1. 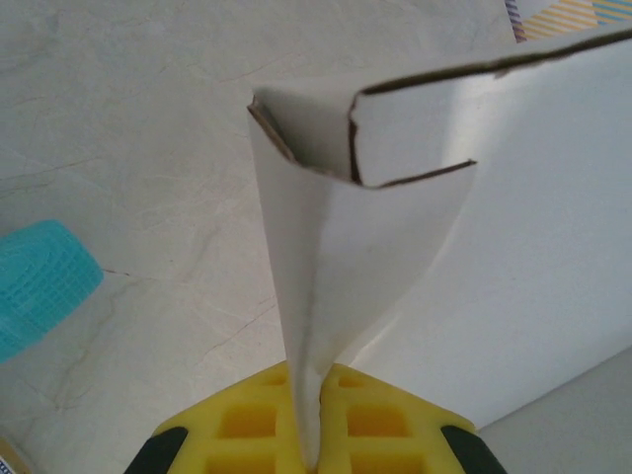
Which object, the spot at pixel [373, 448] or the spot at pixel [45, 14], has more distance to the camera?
the spot at pixel [45, 14]
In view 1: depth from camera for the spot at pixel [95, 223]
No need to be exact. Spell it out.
two hundred five millimetres
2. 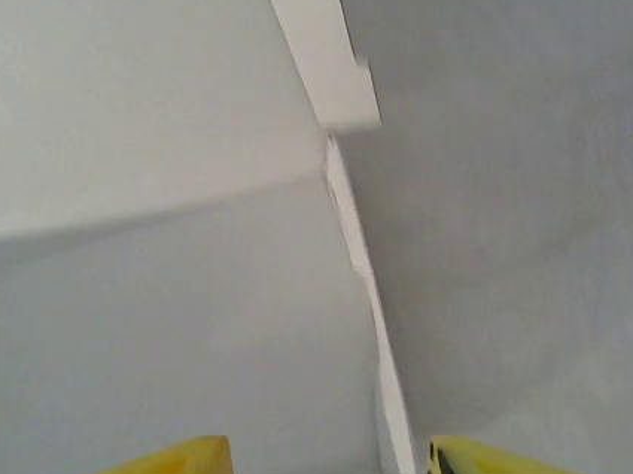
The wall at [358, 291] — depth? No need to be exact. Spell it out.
two hundred forty-four millimetres
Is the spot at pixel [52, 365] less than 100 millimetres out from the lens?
no
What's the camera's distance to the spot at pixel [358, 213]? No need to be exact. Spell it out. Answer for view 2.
two hundred fifty millimetres
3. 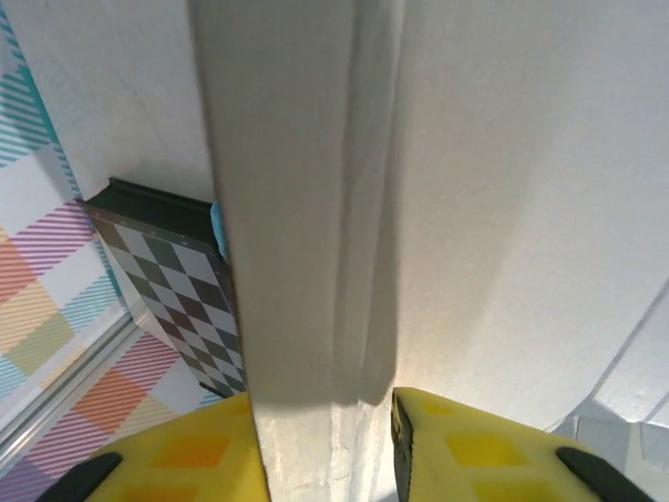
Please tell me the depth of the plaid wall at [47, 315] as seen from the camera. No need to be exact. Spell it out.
five hundred ninety-five millimetres
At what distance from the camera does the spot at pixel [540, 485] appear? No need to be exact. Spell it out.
fifty-seven millimetres
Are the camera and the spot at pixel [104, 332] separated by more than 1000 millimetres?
no
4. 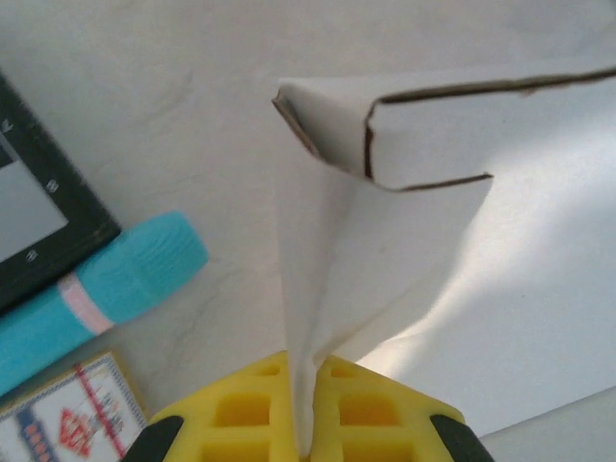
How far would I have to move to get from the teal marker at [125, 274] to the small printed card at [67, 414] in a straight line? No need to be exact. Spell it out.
seventy-four millimetres
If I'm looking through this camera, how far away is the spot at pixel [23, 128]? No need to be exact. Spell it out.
one hundred ninety-three millimetres
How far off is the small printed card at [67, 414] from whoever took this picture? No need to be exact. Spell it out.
one hundred eighty-five millimetres
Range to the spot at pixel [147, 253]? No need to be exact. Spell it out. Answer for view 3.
three hundred ninety-six millimetres
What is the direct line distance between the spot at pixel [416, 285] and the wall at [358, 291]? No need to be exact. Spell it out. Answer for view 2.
twenty-four millimetres
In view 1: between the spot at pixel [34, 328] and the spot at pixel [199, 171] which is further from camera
the spot at pixel [199, 171]
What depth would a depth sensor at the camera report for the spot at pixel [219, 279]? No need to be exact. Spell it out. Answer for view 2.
two hundred sixty-one millimetres
